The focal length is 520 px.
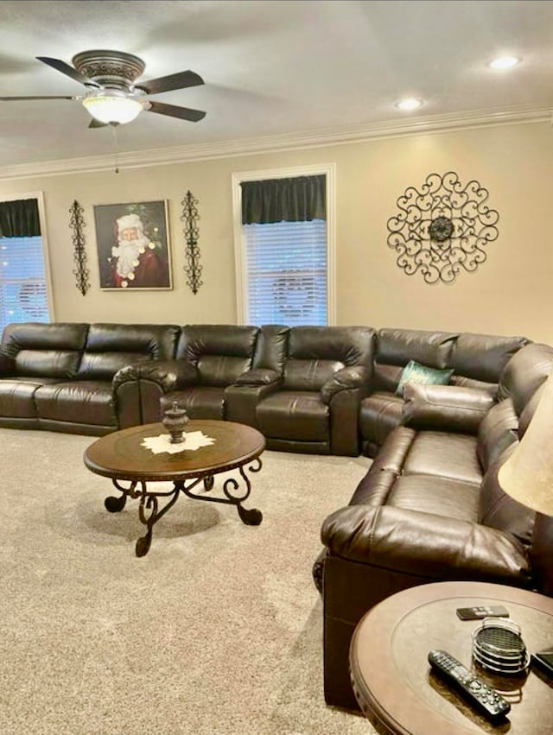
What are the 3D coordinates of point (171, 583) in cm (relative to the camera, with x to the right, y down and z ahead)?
(-51, 106, 253)

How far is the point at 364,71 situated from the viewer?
315cm

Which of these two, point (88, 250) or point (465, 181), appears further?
point (88, 250)

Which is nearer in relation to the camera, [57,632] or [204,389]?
[57,632]

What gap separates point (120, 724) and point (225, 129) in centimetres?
430

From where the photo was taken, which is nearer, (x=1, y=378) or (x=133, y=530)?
(x=133, y=530)

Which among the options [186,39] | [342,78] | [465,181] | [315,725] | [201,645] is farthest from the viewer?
[465,181]

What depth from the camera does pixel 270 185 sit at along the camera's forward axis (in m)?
5.02

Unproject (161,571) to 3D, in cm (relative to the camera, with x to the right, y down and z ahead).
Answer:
(-59, 104, 264)

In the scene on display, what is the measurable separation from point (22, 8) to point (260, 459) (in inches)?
122

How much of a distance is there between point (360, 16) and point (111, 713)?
3069mm

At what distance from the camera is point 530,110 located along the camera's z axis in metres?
4.04

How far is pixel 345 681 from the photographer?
68.8 inches

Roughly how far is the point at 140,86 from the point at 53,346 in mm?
3670

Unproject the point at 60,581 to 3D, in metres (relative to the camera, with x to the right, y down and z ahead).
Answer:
(-1.07, 1.07, 2.57)

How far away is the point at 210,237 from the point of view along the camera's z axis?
5.41 m

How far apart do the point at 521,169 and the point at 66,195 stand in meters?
4.72

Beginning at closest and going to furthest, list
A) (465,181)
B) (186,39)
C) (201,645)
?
(201,645), (186,39), (465,181)

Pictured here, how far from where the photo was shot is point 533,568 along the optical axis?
150 centimetres

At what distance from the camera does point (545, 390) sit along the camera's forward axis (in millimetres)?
1139

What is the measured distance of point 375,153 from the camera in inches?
183

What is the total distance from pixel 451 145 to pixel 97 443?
12.2 feet

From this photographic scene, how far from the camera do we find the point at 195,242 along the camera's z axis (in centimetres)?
546
